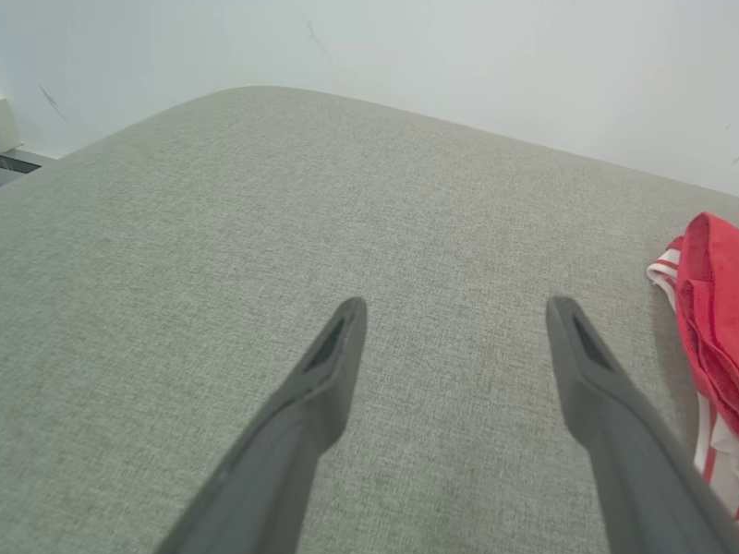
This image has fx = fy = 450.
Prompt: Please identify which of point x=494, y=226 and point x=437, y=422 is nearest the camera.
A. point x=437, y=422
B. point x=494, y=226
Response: A.

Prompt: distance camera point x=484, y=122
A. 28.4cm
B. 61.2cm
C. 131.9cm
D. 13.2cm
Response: B.

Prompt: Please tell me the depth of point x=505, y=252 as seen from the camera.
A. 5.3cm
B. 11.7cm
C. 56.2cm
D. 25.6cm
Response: D.

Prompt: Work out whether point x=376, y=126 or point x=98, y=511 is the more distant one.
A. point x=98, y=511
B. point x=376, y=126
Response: B.

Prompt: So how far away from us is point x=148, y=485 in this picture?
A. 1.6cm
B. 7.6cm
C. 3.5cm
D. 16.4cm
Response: D.

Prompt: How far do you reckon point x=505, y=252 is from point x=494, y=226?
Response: 2.8cm.

